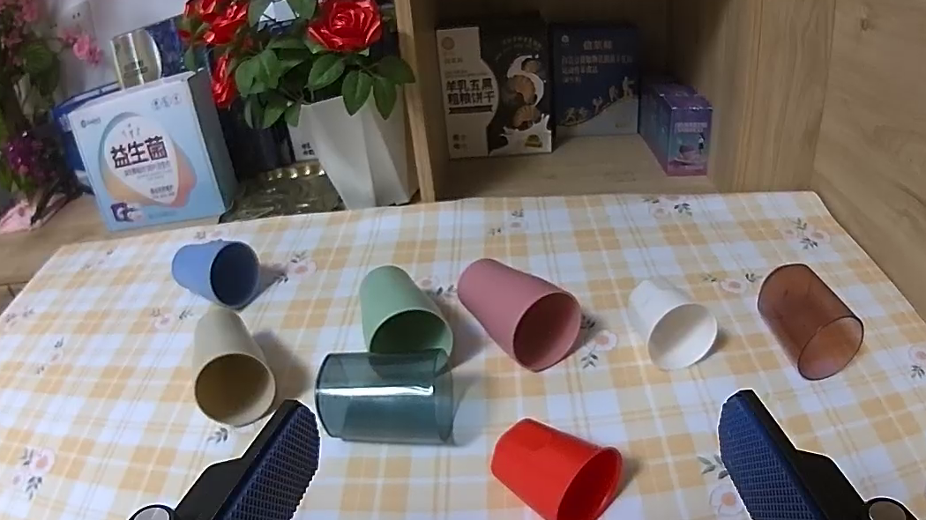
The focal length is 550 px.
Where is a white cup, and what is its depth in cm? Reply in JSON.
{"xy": [677, 328], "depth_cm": 45.0}
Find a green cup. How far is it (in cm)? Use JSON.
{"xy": [398, 295], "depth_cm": 44.2}
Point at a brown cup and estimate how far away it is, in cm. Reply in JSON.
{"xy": [819, 331], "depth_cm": 39.0}
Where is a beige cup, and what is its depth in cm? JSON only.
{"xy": [236, 387], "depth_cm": 43.1}
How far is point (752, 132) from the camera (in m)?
0.667
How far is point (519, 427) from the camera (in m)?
0.350
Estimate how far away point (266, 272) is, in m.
0.605
